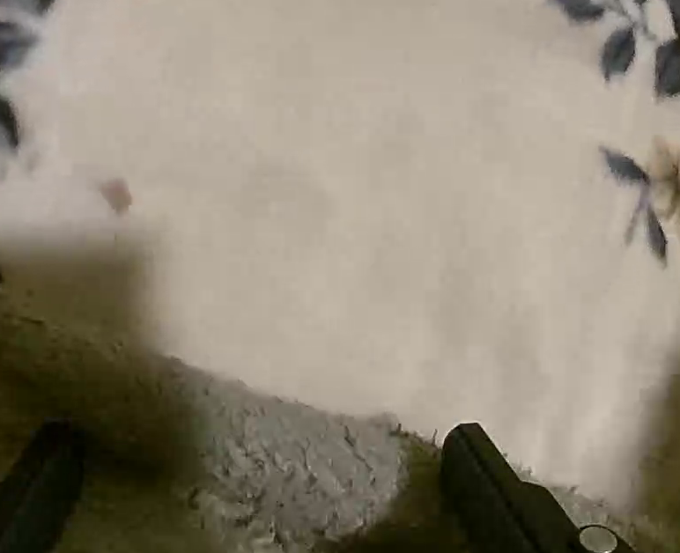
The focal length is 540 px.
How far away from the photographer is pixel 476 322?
0.433ft

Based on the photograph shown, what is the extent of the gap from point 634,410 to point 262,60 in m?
0.146

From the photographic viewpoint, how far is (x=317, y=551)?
11.1 centimetres

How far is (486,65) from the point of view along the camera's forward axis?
0.453ft

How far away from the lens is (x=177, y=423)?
0.110 meters

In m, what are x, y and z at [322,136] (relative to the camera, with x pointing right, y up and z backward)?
(-0.004, 0.035, -0.129)

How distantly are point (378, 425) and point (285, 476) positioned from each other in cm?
2.6

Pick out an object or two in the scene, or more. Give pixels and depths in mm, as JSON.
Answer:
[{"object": "white floral blanket", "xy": [342, 81], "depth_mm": 131}, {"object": "grey fleece pants", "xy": [273, 531], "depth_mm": 110}]

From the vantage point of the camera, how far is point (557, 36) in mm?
144

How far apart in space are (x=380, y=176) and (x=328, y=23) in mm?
45

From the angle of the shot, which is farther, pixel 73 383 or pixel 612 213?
pixel 612 213

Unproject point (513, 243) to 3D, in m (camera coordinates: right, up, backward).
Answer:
(0.045, 0.008, -0.135)

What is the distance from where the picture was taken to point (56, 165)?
0.120 meters

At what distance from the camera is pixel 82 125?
0.122 meters

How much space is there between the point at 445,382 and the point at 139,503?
0.255ft

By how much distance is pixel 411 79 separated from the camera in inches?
5.28
